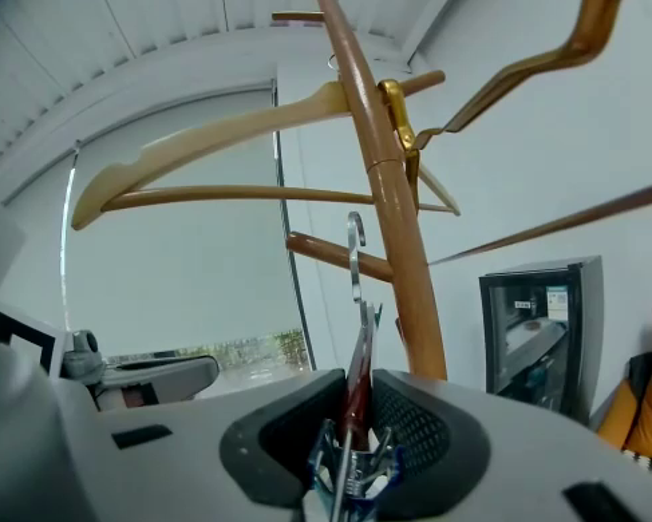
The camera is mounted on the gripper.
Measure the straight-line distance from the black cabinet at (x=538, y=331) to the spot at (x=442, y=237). 27.4 inches
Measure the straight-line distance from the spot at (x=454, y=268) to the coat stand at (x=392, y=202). 42.5 inches
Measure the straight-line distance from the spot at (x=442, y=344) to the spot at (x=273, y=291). 40.8 inches
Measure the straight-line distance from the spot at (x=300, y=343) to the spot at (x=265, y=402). 45.9 inches
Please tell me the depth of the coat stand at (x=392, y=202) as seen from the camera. 6.0 inches
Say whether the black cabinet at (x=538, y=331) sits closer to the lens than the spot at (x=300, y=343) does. Yes
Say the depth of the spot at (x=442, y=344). 5.5 inches
